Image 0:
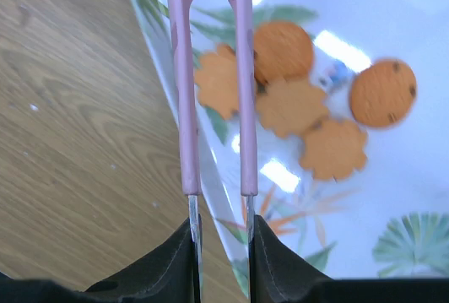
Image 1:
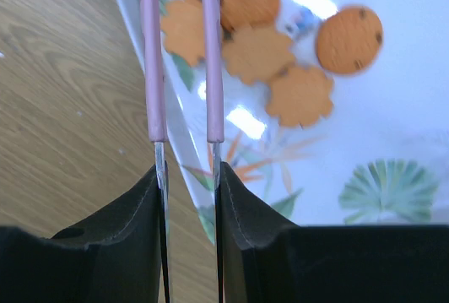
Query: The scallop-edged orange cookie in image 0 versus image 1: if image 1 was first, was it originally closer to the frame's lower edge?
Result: no
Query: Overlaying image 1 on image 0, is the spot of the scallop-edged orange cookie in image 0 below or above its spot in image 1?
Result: below
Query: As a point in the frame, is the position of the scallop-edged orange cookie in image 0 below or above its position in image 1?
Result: below
